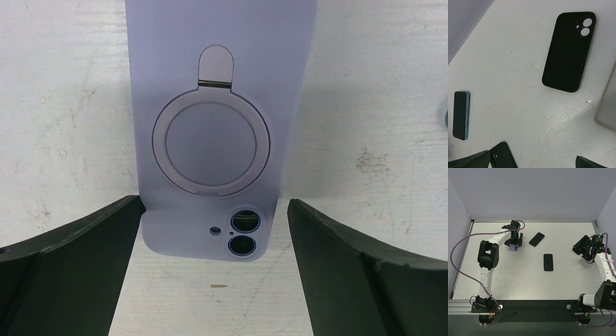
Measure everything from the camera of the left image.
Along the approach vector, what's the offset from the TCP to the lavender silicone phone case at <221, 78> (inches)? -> About 1.0in.
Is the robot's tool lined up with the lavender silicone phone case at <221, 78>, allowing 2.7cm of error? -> No.
